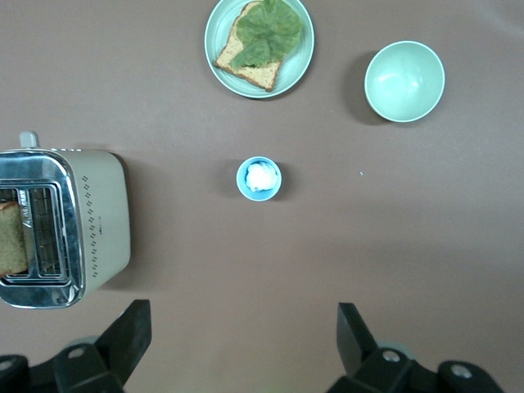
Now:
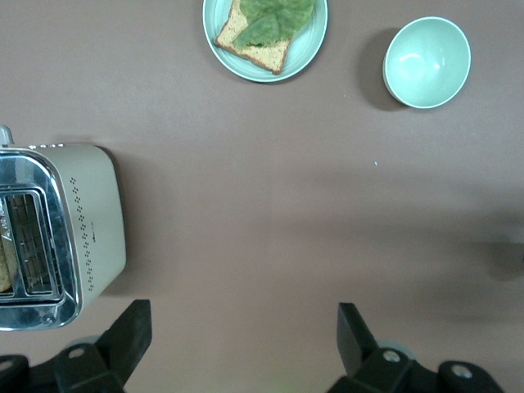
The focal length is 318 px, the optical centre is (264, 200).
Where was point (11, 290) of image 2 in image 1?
[26, 272]
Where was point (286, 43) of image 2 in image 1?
[277, 64]
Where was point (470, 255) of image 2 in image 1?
[456, 265]
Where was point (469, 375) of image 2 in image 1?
on the gripper
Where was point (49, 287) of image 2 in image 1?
[59, 271]
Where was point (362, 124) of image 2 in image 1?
[347, 137]
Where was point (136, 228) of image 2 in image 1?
[141, 228]
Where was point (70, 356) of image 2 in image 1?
on the gripper
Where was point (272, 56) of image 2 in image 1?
[264, 75]
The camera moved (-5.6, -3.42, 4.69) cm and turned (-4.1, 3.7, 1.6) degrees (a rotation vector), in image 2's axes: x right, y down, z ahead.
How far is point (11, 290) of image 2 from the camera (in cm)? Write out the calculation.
Same point in image 1: (26, 272)
Lens distortion: small
Corrected for the turn = (26, 272) rotated by (4.1, -3.7, -1.6) degrees = (-2, 259)
Disparity in y = 259 - 290 = -31 px
Pixels from centre = 259 - 200 = 59 px
Depth = (focal length * move down - pixels from centre * move ahead) / disparity = (318 * (-3.42) - 59 * 4.69) / (-31) = (-1087.56 - 276.71) / (-31) = -1364.27 / (-31) = 44.0 cm
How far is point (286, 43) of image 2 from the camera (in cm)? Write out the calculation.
Same point in image 1: (277, 64)
Lens distortion: small
Corrected for the turn = (277, 64) rotated by (4.1, -3.7, -1.6) degrees = (252, 36)
Disparity in x = 252 - 286 = -34 px
Pixels from centre = 252 - 264 = -12 px
Depth = (focal length * move right - pixels from centre * move ahead) / disparity = (318 * (-5.6) - (-12) * 4.69) / (-34) = (-1780.8 - (-56.28)) / (-34) = -1724.52 / (-34) = 50.7 cm
